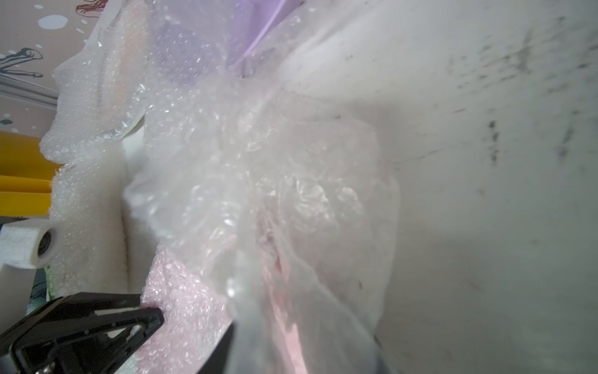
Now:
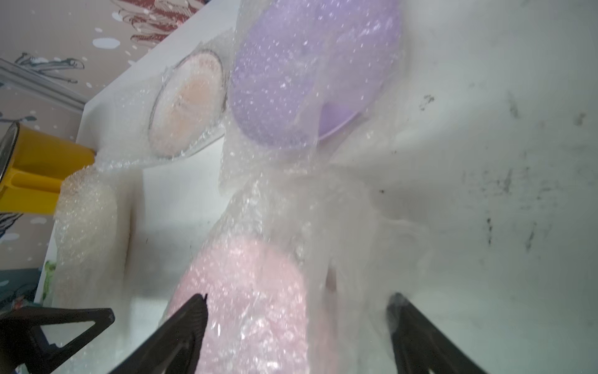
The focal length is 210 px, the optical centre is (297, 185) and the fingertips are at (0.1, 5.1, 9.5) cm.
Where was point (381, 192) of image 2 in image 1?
[336, 118]
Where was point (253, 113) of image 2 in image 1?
[172, 48]
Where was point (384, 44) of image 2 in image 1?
out of view
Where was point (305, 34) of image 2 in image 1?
out of view
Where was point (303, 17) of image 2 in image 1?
out of view
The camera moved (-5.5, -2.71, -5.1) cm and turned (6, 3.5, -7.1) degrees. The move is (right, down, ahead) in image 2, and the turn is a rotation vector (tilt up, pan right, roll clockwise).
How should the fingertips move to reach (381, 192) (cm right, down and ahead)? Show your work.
Match in image 1: (336, 118)
Lens distortion: small
With the camera's turn undone = (336, 118) rotated by (-6, -3.5, 7.1) degrees = (328, 146)
Shift in x = 328 - 381 = -53 px
Pixels from centre = 328 - 297 = 31 px
Depth = (focal length * move right - pixels from centre * move ahead) / shift = (210 * (-5.5) - 31 * (-5.1)) / (-53) = (-1155 - (-158.1)) / (-53) = -996.9 / (-53) = 18.8 cm
Right of the camera = (x - centre x) * depth / focal length = (381 - 297) * 18.8 / 210 = 7.5 cm
Down from the camera = (y - centre y) * depth / focal length = (192 - 185) * 18.8 / 210 = 0.6 cm
From the fingertips = (right, down, depth) - fingertips = (7.5, 0.6, 18.8) - (0.1, 5.1, 9.5) = (7.4, -4.5, 9.3) cm
If I closed now, would that point be between the fingertips? no
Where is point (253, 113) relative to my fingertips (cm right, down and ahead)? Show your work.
Match in image 1: (172, 48)
Lens distortion: small
With the camera's turn undone = (172, 48) rotated by (-6, -3.5, 7.1) degrees = (179, 59)
Shift in x = 179 - 253 = -74 px
Pixels from centre = 179 - 297 = -118 px
Depth = (focal length * move right - pixels from centre * move ahead) / shift = (210 * (-5.5) - (-118) * (-5.1)) / (-74) = (-1155 - 601.8) / (-74) = -1756.8 / (-74) = 23.7 cm
Right of the camera ≈ -5.0 cm
Down from the camera ≈ -7.6 cm
From the fingertips = (right, down, depth) - fingertips = (-5.0, -7.6, 23.7) - (0.1, 5.1, 9.5) = (-5.1, -12.7, 14.2) cm
If I closed now, would that point be between the fingertips? no
